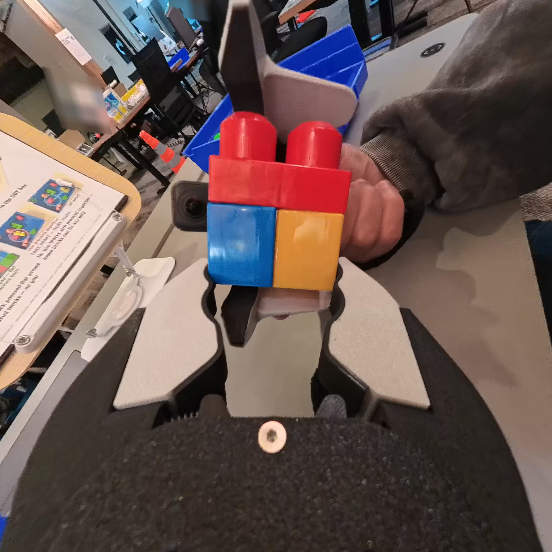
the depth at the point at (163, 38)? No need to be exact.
312 cm.
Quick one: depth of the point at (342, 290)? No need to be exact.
10 cm.
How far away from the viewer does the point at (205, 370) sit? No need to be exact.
7 cm.
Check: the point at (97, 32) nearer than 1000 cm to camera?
Yes.
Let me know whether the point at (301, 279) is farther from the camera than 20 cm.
No.
